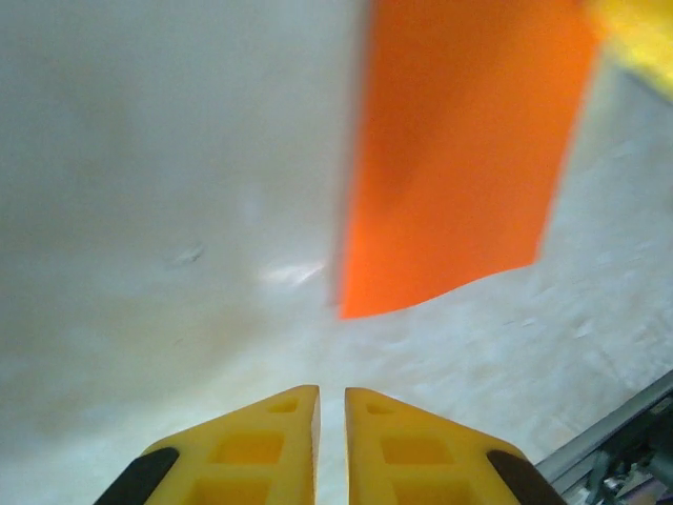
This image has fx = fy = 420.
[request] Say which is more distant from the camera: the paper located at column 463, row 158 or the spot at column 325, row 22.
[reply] The paper located at column 463, row 158
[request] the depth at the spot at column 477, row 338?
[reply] About 0.163 metres
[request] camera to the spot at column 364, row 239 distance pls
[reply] About 0.112 metres
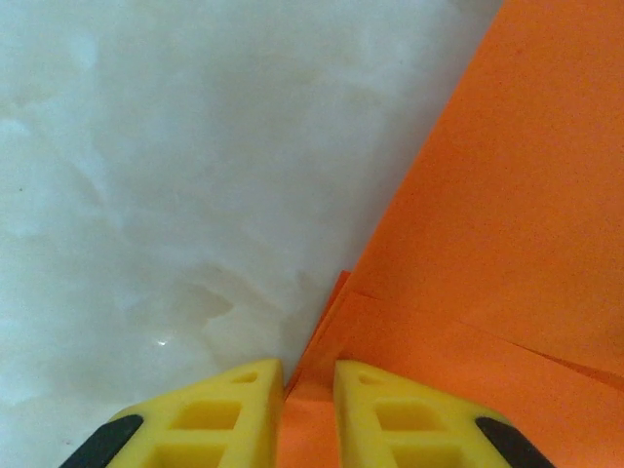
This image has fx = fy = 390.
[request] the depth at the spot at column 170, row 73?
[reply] About 0.075 metres
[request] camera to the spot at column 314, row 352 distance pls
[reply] About 0.090 metres
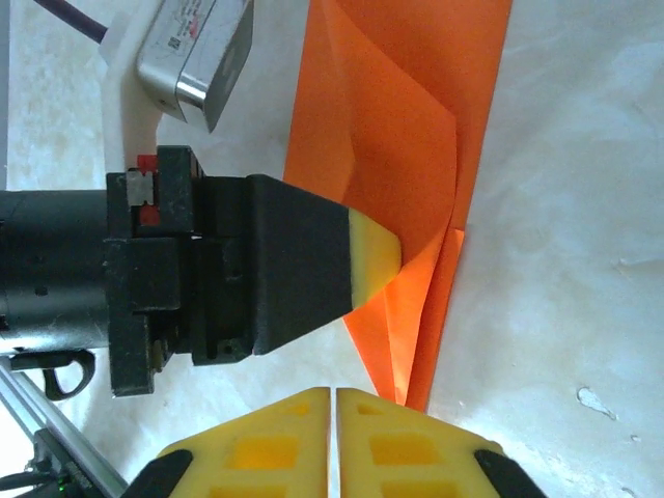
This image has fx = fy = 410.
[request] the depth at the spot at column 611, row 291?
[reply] About 0.128 metres
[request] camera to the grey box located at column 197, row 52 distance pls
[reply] About 0.123 metres
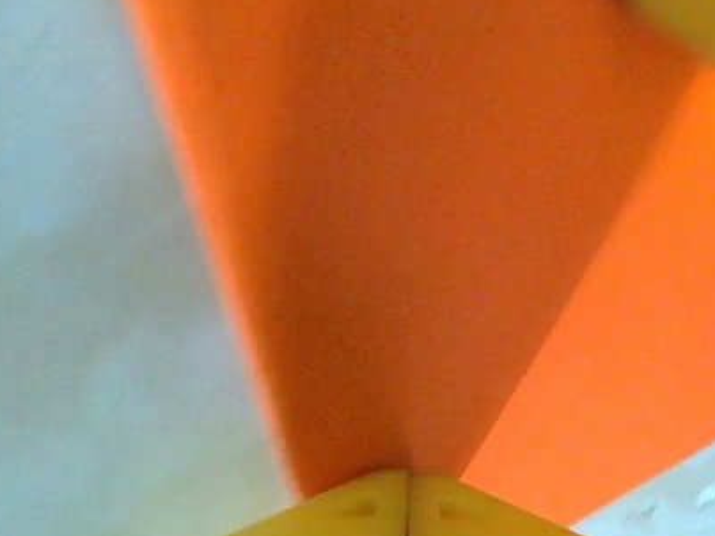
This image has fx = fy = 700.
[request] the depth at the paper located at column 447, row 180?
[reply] About 0.080 metres
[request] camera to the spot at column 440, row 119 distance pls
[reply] About 0.077 metres
